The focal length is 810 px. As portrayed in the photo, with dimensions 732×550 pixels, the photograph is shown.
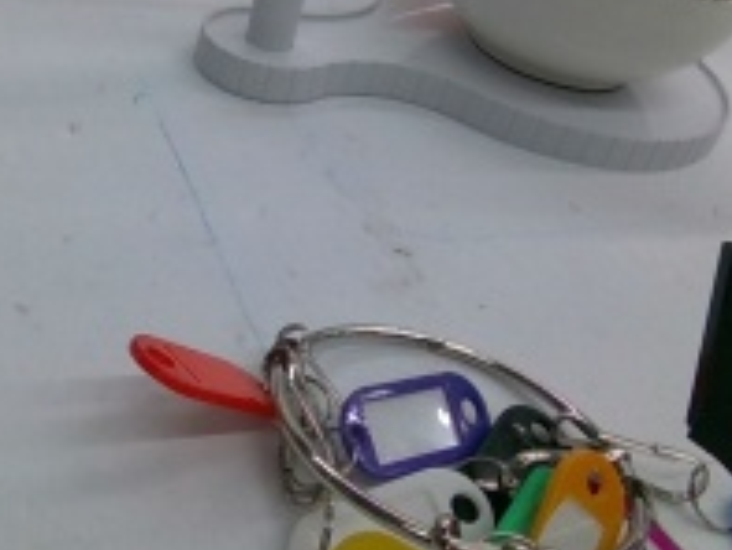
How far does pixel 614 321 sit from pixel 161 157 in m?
0.159

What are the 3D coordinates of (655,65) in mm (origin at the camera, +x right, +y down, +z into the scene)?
(114, -85, 343)

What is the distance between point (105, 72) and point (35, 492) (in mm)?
188

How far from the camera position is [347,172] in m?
0.298

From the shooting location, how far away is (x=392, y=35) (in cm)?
36.1

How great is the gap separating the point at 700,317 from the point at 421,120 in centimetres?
12.7

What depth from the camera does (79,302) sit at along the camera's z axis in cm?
21.5

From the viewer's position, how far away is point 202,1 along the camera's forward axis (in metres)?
0.373

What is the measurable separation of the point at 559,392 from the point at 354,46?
0.175 metres

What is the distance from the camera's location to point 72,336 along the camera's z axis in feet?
0.674

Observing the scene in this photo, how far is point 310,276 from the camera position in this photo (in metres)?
0.250

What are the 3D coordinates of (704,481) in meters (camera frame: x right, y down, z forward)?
(0.084, 0.052, 0.226)

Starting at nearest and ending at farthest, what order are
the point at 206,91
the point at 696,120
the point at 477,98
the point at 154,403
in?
the point at 154,403 → the point at 206,91 → the point at 477,98 → the point at 696,120

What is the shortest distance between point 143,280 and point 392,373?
0.075 m

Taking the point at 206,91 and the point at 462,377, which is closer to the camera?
the point at 462,377

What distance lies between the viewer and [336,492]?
0.553ft

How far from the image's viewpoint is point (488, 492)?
196 mm

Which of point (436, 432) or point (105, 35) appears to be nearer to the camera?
point (436, 432)

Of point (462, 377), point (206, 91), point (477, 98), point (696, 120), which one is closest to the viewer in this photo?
point (462, 377)

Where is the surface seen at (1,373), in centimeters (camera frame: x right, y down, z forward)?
(-9.0, 2.5, 19.1)

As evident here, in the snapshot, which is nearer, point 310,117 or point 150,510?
point 150,510

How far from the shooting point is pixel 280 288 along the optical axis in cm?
24.2

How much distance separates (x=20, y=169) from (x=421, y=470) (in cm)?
15.7
